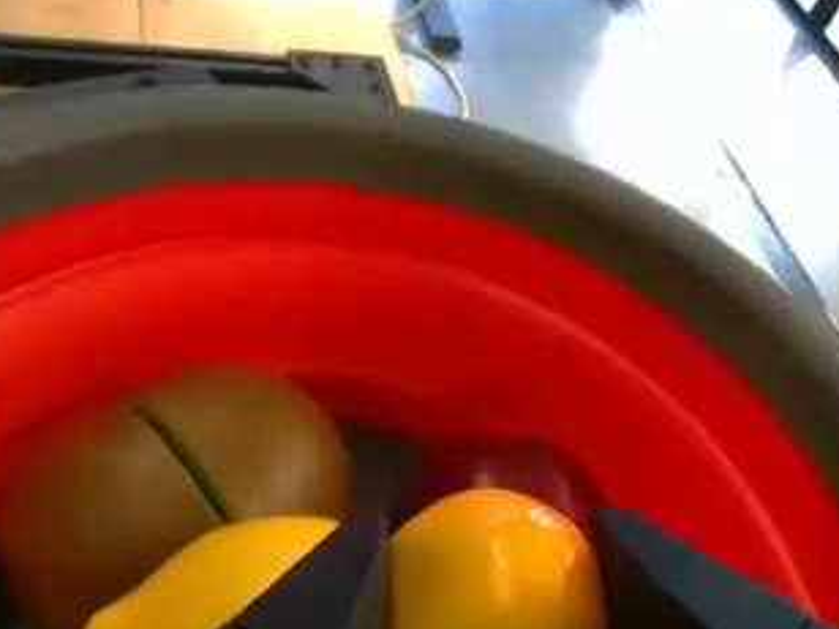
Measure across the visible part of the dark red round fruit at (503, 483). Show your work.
Physical size ~ 3.8 cm
Edges: (413, 481), (596, 487)
Size in pixels = sqrt((596 - 413)**2 + (487 - 481)**2) = 183 px
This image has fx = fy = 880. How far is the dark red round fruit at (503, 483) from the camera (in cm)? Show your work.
Distance from the camera = focal length * physical size / size in pixels = 880 * 3.8 / 183 = 18.3 cm
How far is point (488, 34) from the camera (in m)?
2.39
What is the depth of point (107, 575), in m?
0.15
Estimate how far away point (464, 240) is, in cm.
18.9
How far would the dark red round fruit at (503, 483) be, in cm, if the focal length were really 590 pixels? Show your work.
Distance from the camera = focal length * physical size / size in pixels = 590 * 3.8 / 183 = 12.3 cm
